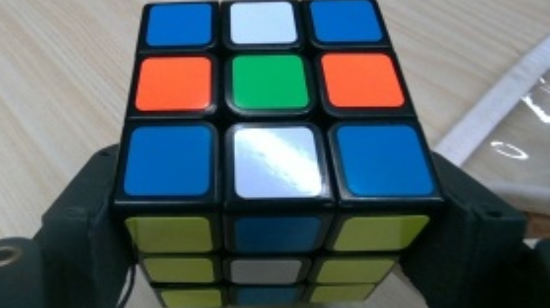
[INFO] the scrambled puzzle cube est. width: 5 cm.
